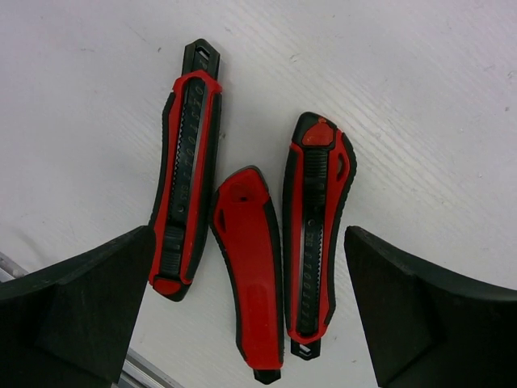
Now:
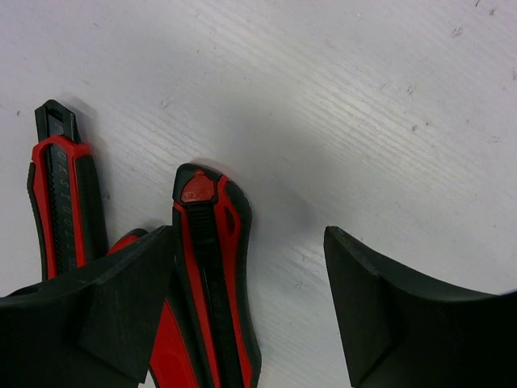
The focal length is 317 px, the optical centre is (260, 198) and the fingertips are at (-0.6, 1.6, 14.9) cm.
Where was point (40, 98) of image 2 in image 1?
[184, 38]
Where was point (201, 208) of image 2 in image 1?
[318, 152]
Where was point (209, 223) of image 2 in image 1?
[322, 166]
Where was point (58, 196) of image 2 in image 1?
[187, 126]
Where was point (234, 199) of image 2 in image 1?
[348, 148]
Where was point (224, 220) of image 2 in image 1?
[336, 165]
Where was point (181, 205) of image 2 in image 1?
[300, 147]
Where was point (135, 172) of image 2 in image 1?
[253, 116]
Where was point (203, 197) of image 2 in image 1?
[322, 142]
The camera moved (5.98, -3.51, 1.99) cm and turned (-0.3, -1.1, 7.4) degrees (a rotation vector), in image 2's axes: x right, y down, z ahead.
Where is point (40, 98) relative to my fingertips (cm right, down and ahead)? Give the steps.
Match in image 1: (184, 38)
Lens distortion: small
Corrected for the turn = (184, 38) rotated by (0.3, 1.1, -7.4) degrees = (170, 47)
Parallax in x = 170 - 40 = 130 px
Pixels from centre = 170 - 260 = -90 px
Depth = (focal length · move right - pixels from centre · move ahead) / parallax = (317 · 5.98 - (-90) · 1.99) / 130 = (1895.66 - (-179.1)) / 130 = 2074.76 / 130 = 16.0 cm
Right of the camera ≈ -11.3 cm
Down from the camera ≈ -5.1 cm
From the fingertips = (right, down, depth) - fingertips = (-11.3, -5.1, 16.0) - (-0.6, 1.6, 14.9) = (-10.7, -6.7, 1.1) cm
Would closing now pinch that exact spot? no
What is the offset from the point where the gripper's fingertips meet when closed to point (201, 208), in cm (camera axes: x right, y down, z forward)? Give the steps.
Match in image 1: (318, 152)
Lens distortion: small
Corrected for the turn = (318, 152) rotated by (0.3, 1.1, -7.4) degrees = (318, 143)
Parallax in x = 318 - 201 = 117 px
Pixels from centre = 318 - 260 = 58 px
Depth = (focal length · move right - pixels from centre · move ahead) / parallax = (317 · 5.98 - 58 · 1.99) / 117 = (1895.66 - 115.42) / 117 = 1780.24 / 117 = 15.2 cm
Right of the camera = (x - centre x) · depth / focal length = (201 - 260) · 15.2 / 317 = -2.8 cm
Down from the camera = (y - centre y) · depth / focal length = (208 - 198) · 15.2 / 317 = 0.5 cm
From the fingertips = (right, down, depth) - fingertips = (-2.8, 0.5, 15.2) - (-0.6, 1.6, 14.9) = (-2.2, -1.1, 0.3) cm
Would closing now pinch that exact spot? maybe
